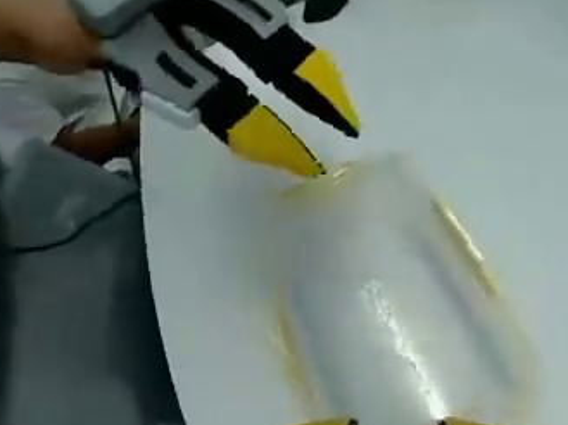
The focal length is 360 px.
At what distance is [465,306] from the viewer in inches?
8.62

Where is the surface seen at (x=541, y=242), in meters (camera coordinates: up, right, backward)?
(-0.020, 0.188, -0.219)

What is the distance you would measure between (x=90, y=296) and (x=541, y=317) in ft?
1.319

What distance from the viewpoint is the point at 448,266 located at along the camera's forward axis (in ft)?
0.787

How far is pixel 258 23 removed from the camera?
0.174 meters

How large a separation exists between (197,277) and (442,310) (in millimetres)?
212

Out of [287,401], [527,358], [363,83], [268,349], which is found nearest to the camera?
[527,358]

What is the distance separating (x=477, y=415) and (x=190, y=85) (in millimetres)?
247

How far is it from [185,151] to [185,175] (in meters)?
0.045

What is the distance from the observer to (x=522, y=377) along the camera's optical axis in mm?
176

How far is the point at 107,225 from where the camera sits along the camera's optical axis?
40.2 centimetres

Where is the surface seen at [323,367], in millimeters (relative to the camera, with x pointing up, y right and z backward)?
(-106, 24, -235)

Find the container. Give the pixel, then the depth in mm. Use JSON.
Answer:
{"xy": [389, 296], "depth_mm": 246}

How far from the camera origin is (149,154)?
19.00 inches

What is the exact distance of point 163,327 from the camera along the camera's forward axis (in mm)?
309

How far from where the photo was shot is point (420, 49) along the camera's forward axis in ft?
1.340

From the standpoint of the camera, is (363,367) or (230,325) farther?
(230,325)

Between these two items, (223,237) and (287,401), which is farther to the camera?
(223,237)
